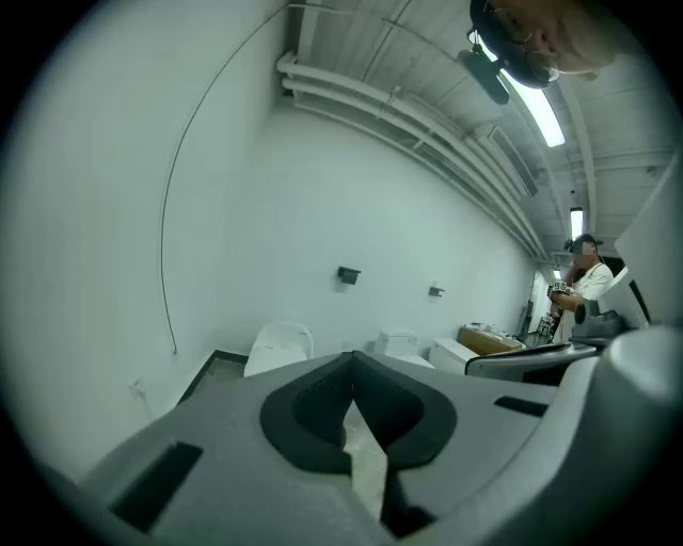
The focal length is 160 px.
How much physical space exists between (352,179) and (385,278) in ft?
3.37

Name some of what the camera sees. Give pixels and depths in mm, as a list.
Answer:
- toilet (280,347): 1049 mm

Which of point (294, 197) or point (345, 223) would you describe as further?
point (345, 223)

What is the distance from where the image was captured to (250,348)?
133.2 centimetres

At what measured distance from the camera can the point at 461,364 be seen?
4.467 ft

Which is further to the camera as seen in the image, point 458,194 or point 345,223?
point 458,194

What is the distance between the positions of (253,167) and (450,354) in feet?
8.80

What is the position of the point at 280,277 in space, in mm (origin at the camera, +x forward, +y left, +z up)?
(1337, 577, -35)

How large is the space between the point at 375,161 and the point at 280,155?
900mm

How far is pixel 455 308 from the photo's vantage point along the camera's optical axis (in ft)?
6.76

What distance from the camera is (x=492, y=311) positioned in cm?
248.0

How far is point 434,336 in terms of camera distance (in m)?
2.01

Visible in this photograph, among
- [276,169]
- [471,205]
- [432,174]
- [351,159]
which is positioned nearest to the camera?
[276,169]

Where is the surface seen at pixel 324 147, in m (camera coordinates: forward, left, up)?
(1.254, 0.201, 1.157)

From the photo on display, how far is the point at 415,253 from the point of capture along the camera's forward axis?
5.581 ft

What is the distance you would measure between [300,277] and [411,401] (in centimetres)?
140.3

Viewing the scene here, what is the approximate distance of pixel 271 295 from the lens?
4.383ft

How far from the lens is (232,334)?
1.27 metres
